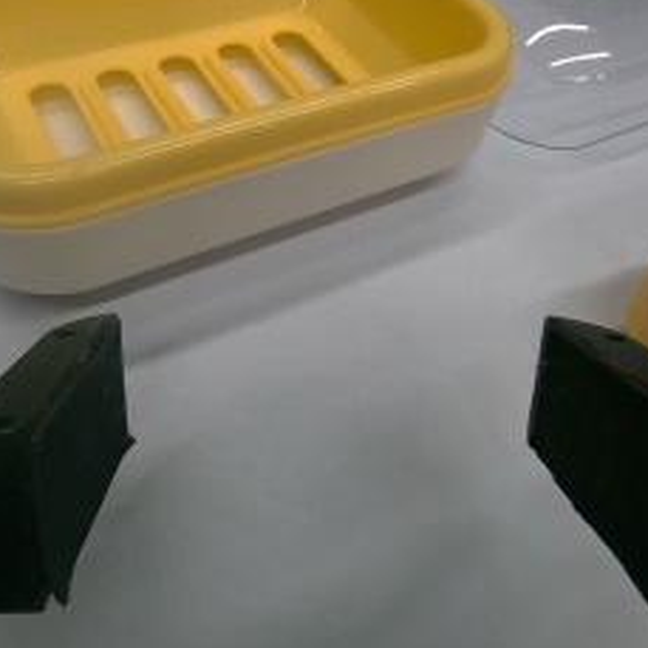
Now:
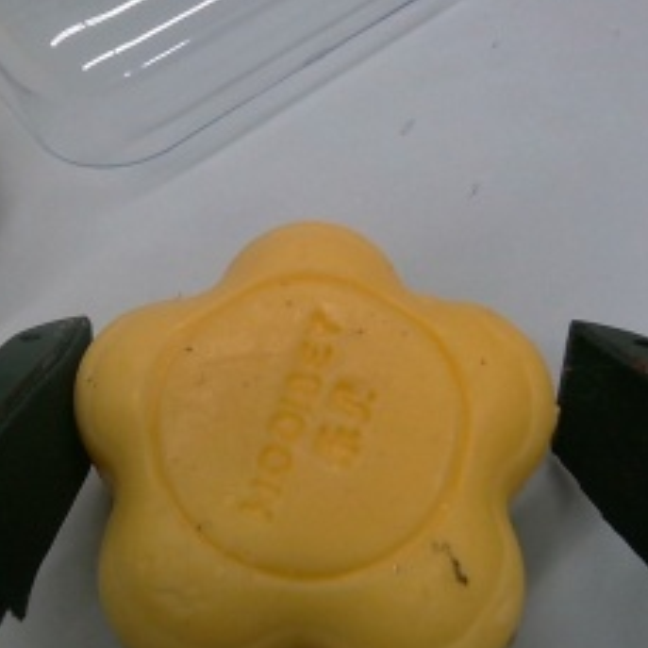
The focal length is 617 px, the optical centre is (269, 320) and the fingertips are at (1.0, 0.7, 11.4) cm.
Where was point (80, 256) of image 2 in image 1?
[537, 201]
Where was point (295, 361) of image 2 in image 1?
out of view
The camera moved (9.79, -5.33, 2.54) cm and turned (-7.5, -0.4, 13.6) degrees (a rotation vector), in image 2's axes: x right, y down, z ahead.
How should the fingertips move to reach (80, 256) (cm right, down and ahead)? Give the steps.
In image 1: (537, 201)
Lens distortion: small
Corrected for the turn = (537, 201) rotated by (7.5, 0.4, -13.6) degrees = (506, 51)
Disparity in x = 506 - 80 = 426 px
Pixels from centre = 506 - 269 = 237 px
Depth = (focal length * move right - pixels from centre * move ahead) / disparity = (617 * 9.79 - 237 * 2.54) / 426 = (6040.43 - 601.98) / 426 = 5438.45 / 426 = 12.8 cm
Right of the camera = (x - centre x) * depth / focal length = (80 - 269) * 12.8 / 617 = -3.9 cm
Down from the camera = (y - centre y) * depth / focal length = (256 - 320) * 12.8 / 617 = -1.3 cm
Offset = (right, down, depth) - fingertips = (-3.9, -1.3, 12.8) - (1.0, 0.7, 11.4) = (-4.9, -2.0, 1.4) cm
If I closed now, would that point be between the fingertips? no
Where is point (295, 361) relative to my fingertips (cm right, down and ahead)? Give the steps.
In image 1: out of view, so can't triangulate
Estimated depth ~ 7.6 cm
Right of the camera = (x - centre x) * depth / focal length = (295 - 269) * 7.6 / 617 = 0.3 cm
Down from the camera = (y - centre y) * depth / focal length = (361 - 320) * 7.6 / 617 = 0.5 cm
Offset = (right, down, depth) - fingertips = (0.3, 0.5, 7.6) - (1.0, 0.7, 11.4) = (-0.7, -0.2, -3.8) cm
If I closed now, would that point be between the fingertips? maybe
